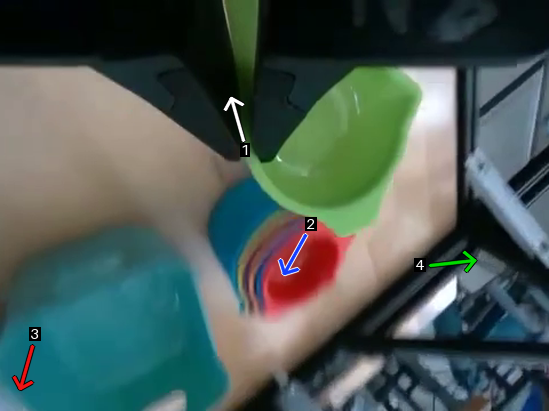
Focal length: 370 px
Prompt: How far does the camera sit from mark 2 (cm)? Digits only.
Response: 23.9

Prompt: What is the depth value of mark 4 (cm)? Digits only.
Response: 48.1

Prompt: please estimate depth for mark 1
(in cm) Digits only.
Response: 8.7

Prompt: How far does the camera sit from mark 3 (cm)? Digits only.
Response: 18.4

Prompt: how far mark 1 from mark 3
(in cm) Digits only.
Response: 19.2

